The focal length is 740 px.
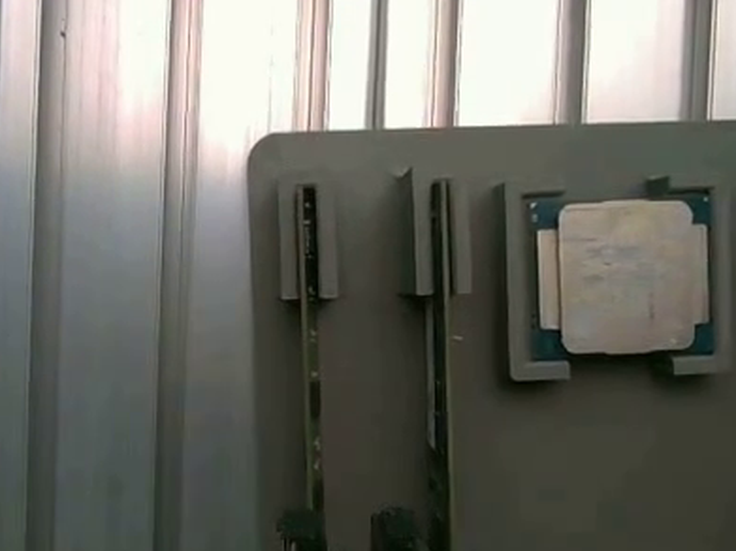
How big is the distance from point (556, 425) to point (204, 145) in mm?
136

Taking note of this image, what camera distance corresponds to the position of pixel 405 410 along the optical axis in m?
0.22

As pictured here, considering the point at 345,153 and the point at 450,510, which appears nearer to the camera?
the point at 450,510

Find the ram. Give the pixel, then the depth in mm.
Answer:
(309,365), 206 mm

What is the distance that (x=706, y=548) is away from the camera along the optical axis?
0.23m

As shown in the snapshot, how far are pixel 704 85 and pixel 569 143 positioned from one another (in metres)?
0.05

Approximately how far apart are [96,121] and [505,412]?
0.502ft

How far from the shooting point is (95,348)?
220mm

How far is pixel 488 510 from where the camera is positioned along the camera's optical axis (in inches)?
8.87

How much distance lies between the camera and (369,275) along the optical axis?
223 mm

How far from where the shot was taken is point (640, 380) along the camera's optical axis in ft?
0.76

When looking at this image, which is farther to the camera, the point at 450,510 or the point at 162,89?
the point at 162,89

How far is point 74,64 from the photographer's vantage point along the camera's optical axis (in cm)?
22.2

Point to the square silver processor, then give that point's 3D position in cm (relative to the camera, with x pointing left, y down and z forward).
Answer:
(624, 275), at (-7.2, 0.0, 21.7)

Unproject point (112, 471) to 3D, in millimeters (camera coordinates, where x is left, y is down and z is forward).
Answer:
(79, 60, 220)

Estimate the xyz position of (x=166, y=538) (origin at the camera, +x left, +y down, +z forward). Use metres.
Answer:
(0.062, 0.081, 0.221)

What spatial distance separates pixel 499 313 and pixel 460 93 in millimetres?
69

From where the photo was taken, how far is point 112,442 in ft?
0.72

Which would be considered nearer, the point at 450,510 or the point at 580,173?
the point at 450,510
